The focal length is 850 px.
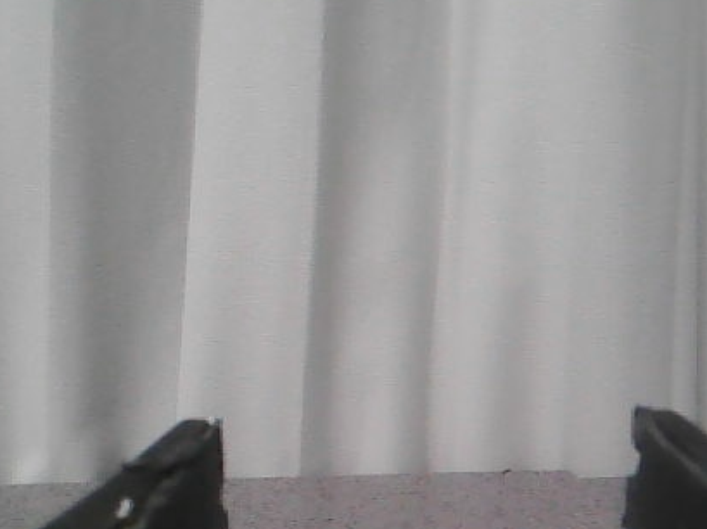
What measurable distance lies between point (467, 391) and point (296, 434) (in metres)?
0.13

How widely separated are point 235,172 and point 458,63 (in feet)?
0.57

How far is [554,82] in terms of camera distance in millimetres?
580

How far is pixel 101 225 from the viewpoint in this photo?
611 millimetres

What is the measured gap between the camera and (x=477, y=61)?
1.944ft

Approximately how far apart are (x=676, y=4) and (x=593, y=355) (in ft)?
0.83

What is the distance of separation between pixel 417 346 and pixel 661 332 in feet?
0.59

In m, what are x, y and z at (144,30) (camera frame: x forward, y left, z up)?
(0.592, 0.140, 0.157)

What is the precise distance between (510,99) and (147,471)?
0.53 m

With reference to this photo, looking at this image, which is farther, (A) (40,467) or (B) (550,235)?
(A) (40,467)

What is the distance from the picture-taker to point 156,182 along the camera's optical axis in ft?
2.02

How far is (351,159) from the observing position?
1.981ft

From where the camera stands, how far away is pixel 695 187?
601 mm

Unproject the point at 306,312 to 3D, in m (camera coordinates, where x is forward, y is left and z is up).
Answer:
(0.615, 0.033, -0.034)

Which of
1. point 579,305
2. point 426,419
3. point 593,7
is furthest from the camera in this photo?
point 426,419

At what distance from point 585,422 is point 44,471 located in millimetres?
397

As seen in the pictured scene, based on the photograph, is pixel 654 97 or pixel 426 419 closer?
pixel 654 97

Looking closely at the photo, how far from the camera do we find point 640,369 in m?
0.61

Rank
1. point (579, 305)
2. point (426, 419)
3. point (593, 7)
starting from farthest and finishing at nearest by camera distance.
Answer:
point (426, 419) → point (579, 305) → point (593, 7)

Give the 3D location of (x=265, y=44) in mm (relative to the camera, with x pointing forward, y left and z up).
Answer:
(576, 58, 146)

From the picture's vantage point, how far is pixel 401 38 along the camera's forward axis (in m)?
0.60

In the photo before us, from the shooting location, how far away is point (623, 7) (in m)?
0.56

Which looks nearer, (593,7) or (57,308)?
(593,7)
